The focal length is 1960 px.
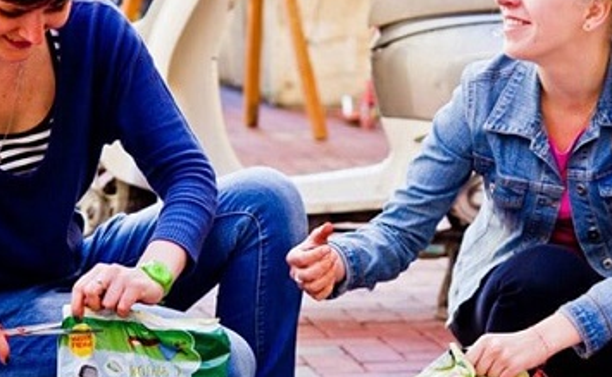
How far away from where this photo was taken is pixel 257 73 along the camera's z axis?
401 inches

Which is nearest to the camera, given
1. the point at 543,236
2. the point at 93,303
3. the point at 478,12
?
the point at 93,303

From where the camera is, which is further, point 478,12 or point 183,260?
point 478,12

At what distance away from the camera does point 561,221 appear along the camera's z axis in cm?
388

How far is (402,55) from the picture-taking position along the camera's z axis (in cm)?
574

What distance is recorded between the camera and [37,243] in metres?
3.59

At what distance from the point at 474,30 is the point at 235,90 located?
656 centimetres

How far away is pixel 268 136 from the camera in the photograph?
9.84 meters

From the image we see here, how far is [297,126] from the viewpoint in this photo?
10.3 m

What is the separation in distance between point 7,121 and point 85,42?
8.2 inches

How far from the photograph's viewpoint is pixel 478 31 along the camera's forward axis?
18.3 ft

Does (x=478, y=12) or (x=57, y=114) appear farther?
(x=478, y=12)

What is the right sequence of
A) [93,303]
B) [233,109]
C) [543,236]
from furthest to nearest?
[233,109] → [543,236] → [93,303]

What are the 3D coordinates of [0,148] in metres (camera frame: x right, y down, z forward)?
(-0.54, -0.07, 3.51)

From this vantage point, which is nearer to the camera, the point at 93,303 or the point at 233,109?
the point at 93,303

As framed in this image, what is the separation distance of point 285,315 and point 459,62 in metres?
2.01

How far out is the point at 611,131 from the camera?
3.77 m

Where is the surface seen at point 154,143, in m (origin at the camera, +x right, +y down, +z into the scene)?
(-0.28, -0.08, 3.65)

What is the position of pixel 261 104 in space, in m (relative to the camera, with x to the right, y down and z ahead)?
(-0.26, -0.49, 11.40)

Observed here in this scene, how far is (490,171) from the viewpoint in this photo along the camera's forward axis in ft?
12.8

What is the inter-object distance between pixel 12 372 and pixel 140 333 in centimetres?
34

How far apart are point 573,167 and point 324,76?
24.0 feet

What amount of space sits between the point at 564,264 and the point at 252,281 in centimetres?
61
